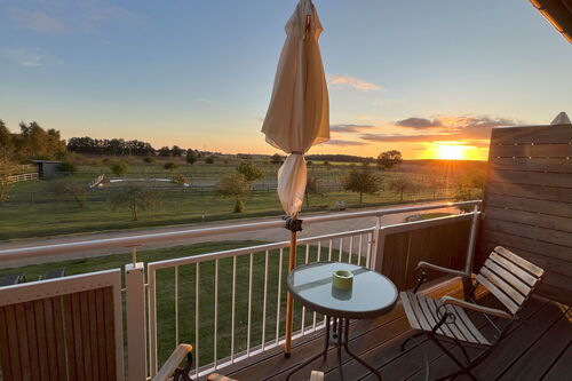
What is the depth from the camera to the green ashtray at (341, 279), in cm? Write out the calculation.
Opposite edges: (332, 280), (353, 280)
True size across the view: about 13.6 cm
Apparent size = 353 - 332 = 21 px
Focal length: about 280 px
Distance from the camera = focal length * true size / apparent size = 280 * 13.6 / 21 = 181.3 cm
